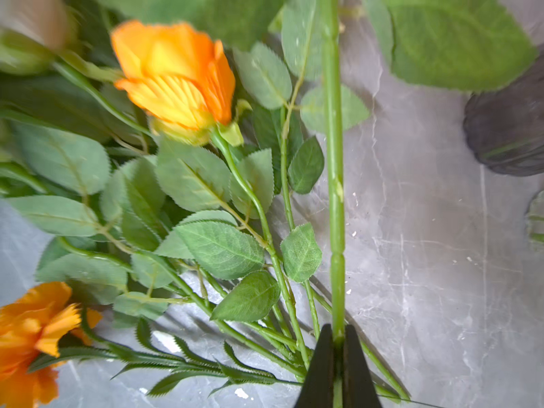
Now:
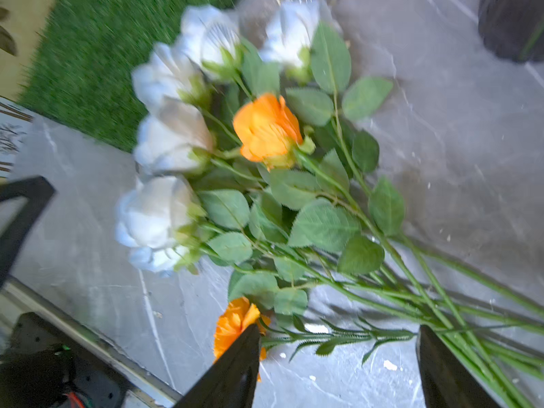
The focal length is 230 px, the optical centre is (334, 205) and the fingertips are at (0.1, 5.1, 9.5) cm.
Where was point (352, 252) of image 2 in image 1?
[240, 297]
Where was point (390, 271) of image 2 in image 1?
[279, 306]
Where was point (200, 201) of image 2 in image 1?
[8, 126]
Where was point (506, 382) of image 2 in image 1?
out of view
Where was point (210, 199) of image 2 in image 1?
[34, 132]
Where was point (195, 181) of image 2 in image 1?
[4, 79]
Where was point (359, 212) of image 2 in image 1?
[269, 245]
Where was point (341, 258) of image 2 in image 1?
[225, 296]
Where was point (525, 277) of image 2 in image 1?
[392, 345]
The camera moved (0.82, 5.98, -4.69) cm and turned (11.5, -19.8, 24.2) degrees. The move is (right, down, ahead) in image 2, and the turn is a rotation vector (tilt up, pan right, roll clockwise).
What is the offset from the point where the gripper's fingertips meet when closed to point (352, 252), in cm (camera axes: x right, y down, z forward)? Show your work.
Match in image 1: (240, 297)
Lens distortion: small
With the camera's turn undone = (240, 297) rotated by (-11.5, 19.8, -24.2) degrees = (374, 366)
Shift in y = 366 - 252 = 114 px
Pixels from centre = 366 - 205 = 161 px
Depth = (focal length * move down - pixels from centre * move ahead) / shift = (230 * 5.98 - 161 * (-4.69)) / 114 = (1375.4 - (-755.09)) / 114 = 2130.49 / 114 = 18.7 cm
Right of the camera ~ 1.5 cm
Down from the camera ~ 3.6 cm
Offset = (right, down, depth) - fingertips = (1.5, 3.6, 18.7) - (0.1, 5.1, 9.5) = (1.4, -1.5, 9.2) cm
Between the fingers? no
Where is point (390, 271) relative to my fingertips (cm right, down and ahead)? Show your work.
Match in image 1: (279, 306)
Lens distortion: small
With the camera's turn undone = (279, 306) rotated by (-11.5, 19.8, -24.2) degrees = (419, 366)
Shift in y = 366 - 271 = 95 px
Pixels from centre = 366 - 205 = 161 px
Depth = (focal length * move down - pixels from centre * move ahead) / shift = (230 * 5.98 - 161 * (-4.69)) / 95 = (1375.4 - (-755.09)) / 95 = 2130.49 / 95 = 22.4 cm
Right of the camera ~ 5.5 cm
Down from the camera ~ 6.0 cm
Offset = (right, down, depth) - fingertips = (5.5, 6.0, 22.4) - (0.1, 5.1, 9.5) = (5.4, 0.9, 12.9) cm
Between the fingers? no
